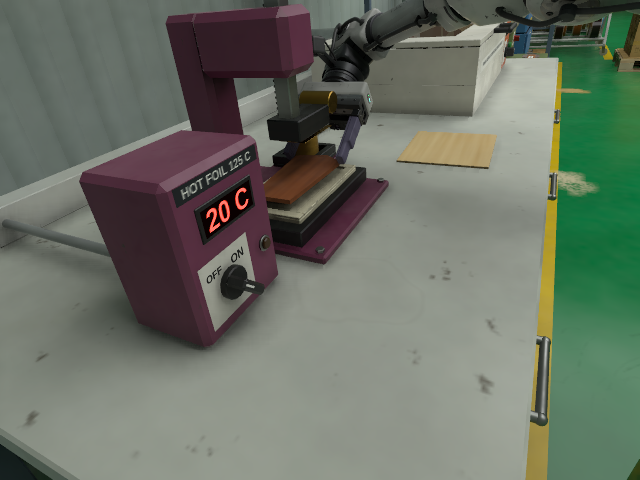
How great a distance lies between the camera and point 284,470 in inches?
11.21

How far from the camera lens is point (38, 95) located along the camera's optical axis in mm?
827

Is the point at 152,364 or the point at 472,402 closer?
the point at 472,402

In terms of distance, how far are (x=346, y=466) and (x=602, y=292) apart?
1.773 m

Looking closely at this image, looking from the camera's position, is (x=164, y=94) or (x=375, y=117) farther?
(x=164, y=94)

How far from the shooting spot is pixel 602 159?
277.5 cm

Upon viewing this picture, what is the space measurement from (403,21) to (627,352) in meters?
1.420

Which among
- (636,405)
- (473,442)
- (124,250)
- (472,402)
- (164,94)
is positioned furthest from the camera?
(636,405)

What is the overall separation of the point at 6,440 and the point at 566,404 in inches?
55.00

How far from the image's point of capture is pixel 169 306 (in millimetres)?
376

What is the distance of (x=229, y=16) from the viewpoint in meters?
0.481

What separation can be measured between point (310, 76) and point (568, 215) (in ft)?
5.471

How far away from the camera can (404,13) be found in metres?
0.555

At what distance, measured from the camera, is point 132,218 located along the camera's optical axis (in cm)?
33.2

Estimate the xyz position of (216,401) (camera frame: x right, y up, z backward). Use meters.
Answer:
(-0.086, -0.134, -0.338)

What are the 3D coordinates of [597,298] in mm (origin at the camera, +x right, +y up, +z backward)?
(1104, -233, -1626)

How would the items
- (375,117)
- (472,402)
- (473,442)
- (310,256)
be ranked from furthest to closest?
(375,117) → (310,256) → (472,402) → (473,442)

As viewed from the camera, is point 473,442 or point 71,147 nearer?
point 473,442

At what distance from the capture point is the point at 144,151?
0.376 m

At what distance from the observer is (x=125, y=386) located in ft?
1.181

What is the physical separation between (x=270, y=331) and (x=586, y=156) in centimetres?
316.3

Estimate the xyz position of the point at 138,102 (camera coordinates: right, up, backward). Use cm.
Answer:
(-46.0, 34.9, -103.6)

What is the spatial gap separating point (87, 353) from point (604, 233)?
2297mm
